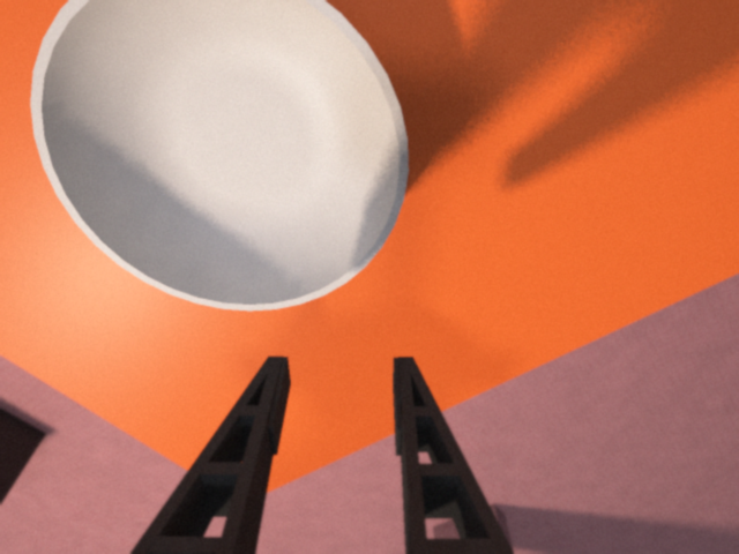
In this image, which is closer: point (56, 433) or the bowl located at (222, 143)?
bowl located at (222, 143)
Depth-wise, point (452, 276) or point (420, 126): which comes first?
point (420, 126)
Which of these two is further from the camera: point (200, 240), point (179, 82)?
point (200, 240)
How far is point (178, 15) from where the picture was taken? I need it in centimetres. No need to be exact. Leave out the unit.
15
